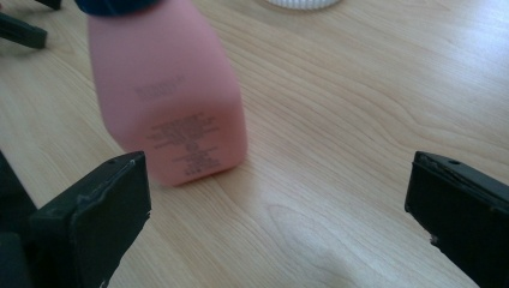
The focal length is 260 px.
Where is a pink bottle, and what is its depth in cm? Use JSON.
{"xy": [168, 91], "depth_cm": 11.2}
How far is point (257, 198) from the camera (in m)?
0.168
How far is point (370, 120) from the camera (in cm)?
19.5
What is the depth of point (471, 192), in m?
0.064
